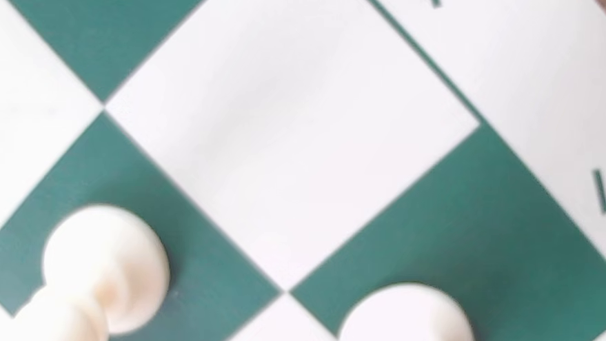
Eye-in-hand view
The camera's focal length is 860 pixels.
(1) Give an estimate of the distance between the point at (96, 292) and the point at (467, 87). Report lengths in inches.
Solution: 2.2 inches
(2) Give the depth of the point at (539, 273) relative to the camera. Report lengths in inches.
Solution: 4.5 inches
(3) How long would a straight line from the point at (152, 142) to the point at (539, 273) be? Report lengths in inches.
Solution: 2.2 inches
(4) Are the camera and the point at (152, 142) separated by more than 9.3 inches? (yes/no)
Solution: No
(5) What's the depth to the point at (96, 292)? Report lengths in inches.
Solution: 4.3 inches
